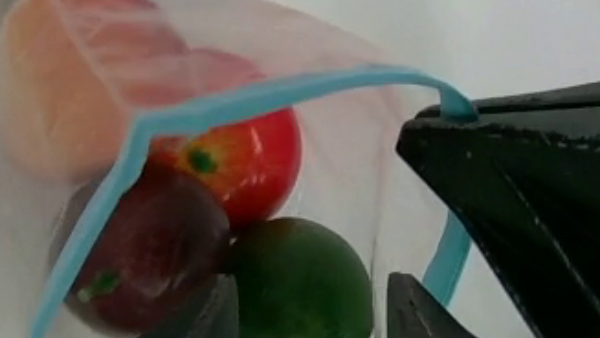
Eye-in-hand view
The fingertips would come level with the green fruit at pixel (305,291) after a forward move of 0.047 m.
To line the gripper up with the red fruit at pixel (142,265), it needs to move 0.049 m left.
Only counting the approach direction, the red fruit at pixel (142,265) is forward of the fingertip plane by 0.040 m.
